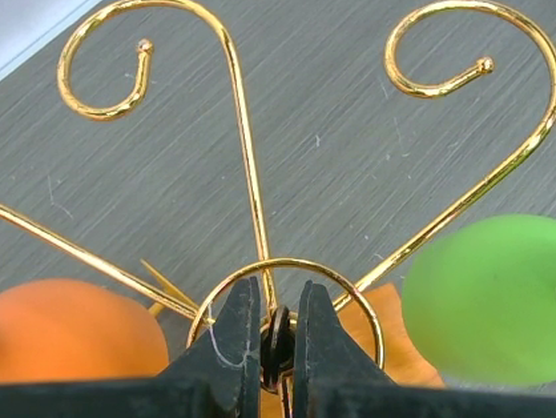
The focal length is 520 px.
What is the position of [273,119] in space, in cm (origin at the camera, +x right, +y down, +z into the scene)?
(-0.5, -9.2, 54.1)

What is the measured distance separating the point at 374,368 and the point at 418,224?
42.4cm

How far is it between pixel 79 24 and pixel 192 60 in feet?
0.47

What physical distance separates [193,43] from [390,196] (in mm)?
275

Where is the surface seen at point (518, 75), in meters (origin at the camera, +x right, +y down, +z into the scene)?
(0.251, -0.139, 0.544)

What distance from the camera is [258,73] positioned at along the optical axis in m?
0.56

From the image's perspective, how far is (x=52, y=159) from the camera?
1.771ft

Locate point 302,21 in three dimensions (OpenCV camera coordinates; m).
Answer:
(0.027, -0.206, 0.584)

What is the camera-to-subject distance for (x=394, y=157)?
0.52m

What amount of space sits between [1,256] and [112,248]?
110mm

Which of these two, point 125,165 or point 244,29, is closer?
point 125,165

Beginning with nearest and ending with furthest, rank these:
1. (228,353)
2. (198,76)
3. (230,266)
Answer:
(228,353)
(230,266)
(198,76)

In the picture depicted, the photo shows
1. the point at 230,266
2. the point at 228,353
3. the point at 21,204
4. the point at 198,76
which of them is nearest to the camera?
the point at 228,353

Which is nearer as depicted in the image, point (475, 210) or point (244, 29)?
point (475, 210)

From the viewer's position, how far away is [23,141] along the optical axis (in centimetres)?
55.0

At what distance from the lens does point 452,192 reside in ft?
1.64

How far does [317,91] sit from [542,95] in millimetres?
231

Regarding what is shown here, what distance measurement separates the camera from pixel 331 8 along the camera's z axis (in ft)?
1.93

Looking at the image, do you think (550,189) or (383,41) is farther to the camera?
(383,41)

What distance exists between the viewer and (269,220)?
502 mm

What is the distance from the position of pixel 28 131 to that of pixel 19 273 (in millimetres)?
156

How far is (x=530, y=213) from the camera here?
487 millimetres

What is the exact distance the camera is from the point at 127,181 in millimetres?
525
